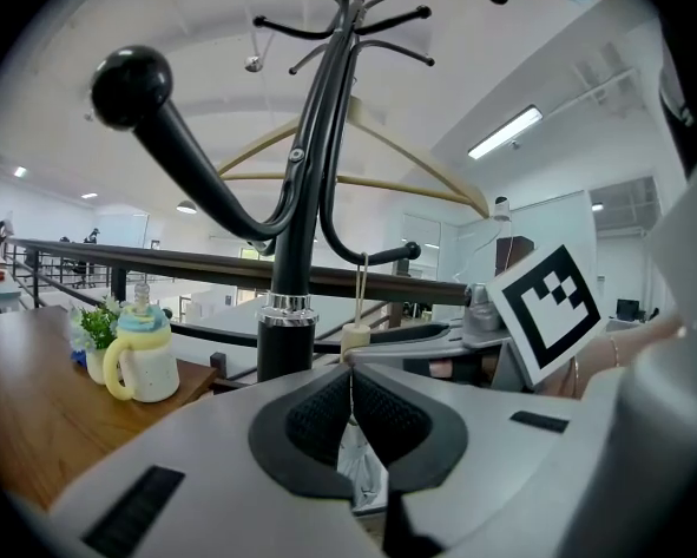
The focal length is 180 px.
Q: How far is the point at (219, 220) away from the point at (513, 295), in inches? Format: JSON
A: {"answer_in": 6.1}
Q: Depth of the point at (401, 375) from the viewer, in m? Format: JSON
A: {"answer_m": 0.087}
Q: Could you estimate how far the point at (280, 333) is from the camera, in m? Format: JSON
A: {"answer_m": 0.129}
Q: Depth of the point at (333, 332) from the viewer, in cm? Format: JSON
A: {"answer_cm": 196.1}
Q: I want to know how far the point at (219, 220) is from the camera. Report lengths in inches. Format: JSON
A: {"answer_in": 2.4}
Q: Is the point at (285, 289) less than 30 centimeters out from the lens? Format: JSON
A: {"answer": true}
